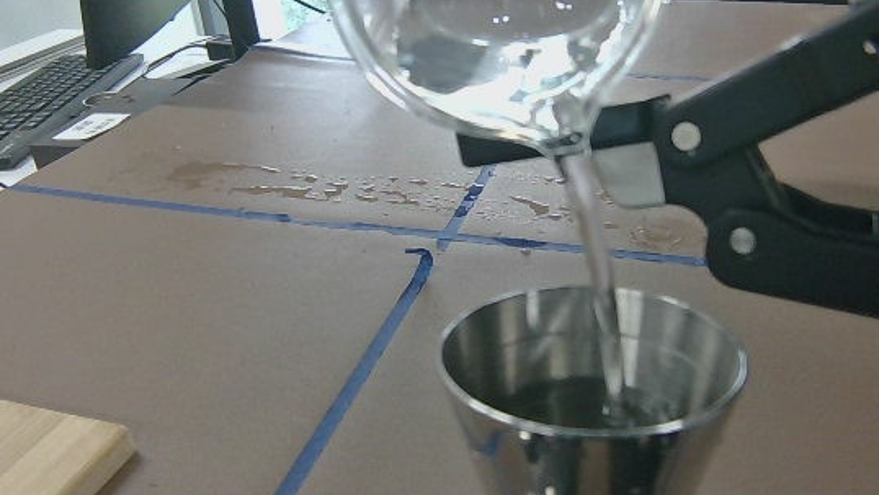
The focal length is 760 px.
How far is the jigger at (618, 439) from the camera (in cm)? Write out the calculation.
Physical size ≈ 5.9 cm
Edge pixels: (468, 439), (716, 439)
Apparent size = 716 - 468 = 248 px
Depth = focal length * physical size / apparent size = 760 * 5.9 / 248 = 18.1 cm
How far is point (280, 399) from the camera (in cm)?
41.7
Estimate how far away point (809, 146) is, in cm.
70.7
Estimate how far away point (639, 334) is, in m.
0.207
